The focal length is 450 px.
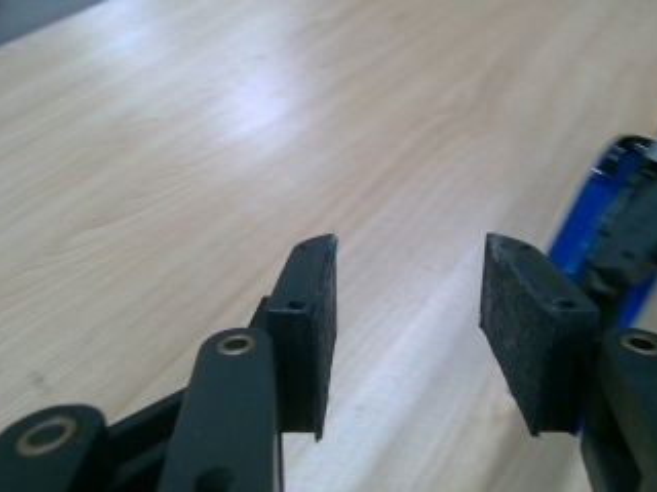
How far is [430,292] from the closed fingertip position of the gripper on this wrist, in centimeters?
11.5

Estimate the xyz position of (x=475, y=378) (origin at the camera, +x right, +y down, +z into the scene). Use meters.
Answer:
(0.066, 0.059, 0.194)

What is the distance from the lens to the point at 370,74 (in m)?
0.336

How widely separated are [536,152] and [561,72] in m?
0.095

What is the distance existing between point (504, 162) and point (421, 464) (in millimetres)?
184

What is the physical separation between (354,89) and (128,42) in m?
0.203

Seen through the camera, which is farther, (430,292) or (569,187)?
(569,187)

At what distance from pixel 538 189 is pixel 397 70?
14.7 centimetres

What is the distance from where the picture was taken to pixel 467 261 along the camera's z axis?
23.1 centimetres

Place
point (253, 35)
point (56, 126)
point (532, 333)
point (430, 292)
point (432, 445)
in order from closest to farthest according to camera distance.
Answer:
point (532, 333), point (432, 445), point (430, 292), point (56, 126), point (253, 35)

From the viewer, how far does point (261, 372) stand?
0.064 meters

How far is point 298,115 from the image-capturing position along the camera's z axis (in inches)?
12.26

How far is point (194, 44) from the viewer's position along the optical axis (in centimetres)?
37.7

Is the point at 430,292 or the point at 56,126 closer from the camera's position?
the point at 430,292

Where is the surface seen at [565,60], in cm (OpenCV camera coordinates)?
(18.4, -14.4, 33.0)

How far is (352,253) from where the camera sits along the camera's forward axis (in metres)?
0.239

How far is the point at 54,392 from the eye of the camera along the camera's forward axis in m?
0.207

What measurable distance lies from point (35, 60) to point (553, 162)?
401 mm

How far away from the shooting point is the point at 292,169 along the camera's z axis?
281 millimetres

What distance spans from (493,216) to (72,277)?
9.05 inches

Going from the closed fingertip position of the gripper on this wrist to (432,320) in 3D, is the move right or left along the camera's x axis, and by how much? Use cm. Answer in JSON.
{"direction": "right", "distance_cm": 3.2}

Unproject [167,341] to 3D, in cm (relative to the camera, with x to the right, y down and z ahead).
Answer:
(-7.6, 4.5, 21.7)

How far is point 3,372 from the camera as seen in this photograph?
0.215m

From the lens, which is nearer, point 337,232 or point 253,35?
point 337,232

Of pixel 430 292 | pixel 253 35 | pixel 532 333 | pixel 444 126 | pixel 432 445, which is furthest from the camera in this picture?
pixel 253 35

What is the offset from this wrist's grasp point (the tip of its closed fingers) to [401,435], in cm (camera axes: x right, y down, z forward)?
(1.2, 7.1, 7.1)

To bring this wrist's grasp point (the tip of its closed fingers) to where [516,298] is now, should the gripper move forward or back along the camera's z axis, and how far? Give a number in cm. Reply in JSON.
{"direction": "back", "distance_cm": 4.1}
